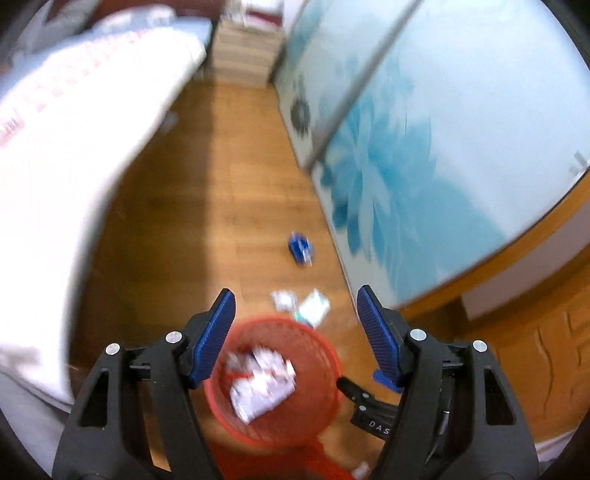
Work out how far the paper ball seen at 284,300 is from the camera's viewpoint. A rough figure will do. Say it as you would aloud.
Six hundred eighty-eight millimetres
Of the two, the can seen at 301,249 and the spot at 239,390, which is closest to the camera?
The spot at 239,390
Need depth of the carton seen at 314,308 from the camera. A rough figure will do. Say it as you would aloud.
Seven hundred thirty-nine millimetres
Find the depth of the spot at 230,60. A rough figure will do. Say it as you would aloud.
One thousand two hundred sixty-four millimetres
